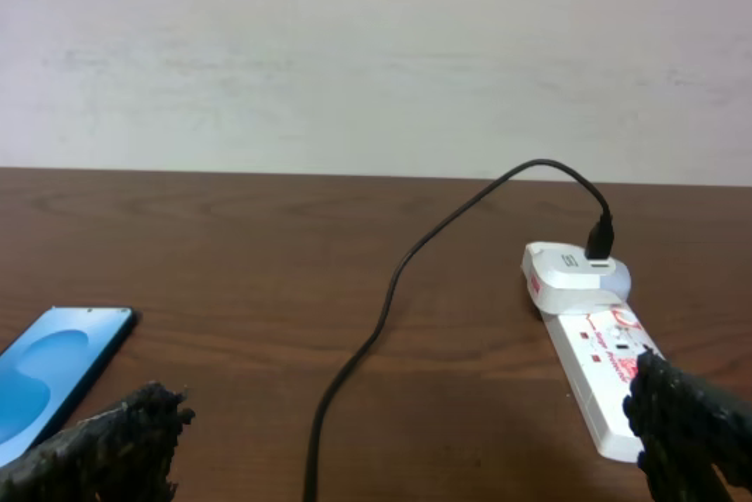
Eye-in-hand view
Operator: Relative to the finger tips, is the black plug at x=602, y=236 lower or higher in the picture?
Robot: higher
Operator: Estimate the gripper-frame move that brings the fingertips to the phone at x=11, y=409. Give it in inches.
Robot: 9.1 in to the left, 5.3 in down, 5.4 in forward
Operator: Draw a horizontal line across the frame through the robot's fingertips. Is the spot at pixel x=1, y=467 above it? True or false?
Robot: false
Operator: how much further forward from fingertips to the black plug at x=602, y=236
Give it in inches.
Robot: 9.3 in
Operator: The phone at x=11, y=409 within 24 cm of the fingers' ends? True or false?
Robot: false
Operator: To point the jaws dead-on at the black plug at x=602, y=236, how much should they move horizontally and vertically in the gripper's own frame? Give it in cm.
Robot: 15.7 cm to the right, 6.1 cm down
